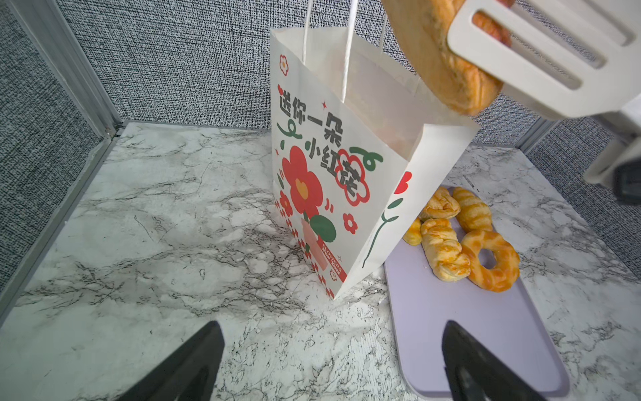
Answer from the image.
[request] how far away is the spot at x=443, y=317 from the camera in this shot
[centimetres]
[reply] 36.5 cm.
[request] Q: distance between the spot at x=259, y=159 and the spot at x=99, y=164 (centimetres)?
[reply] 29.0 cm.
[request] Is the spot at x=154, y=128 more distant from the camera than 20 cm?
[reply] Yes.
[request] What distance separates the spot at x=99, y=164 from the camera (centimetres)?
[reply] 42.0 cm.
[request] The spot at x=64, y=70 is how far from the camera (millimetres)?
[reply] 418 mm.
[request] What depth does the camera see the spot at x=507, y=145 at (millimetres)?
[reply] 770 mm.
